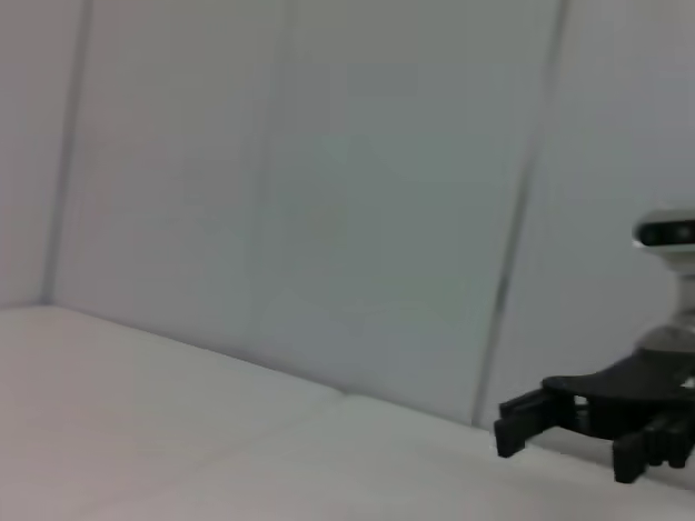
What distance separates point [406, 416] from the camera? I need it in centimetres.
Around 84.3 centimetres.
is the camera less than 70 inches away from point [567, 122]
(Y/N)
Y.
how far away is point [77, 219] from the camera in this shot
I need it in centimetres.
Around 110.0 centimetres.
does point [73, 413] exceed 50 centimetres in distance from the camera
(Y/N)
Y.
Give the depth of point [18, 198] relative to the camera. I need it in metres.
Around 1.039 metres.
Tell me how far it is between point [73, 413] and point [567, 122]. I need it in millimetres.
Around 628 millimetres.
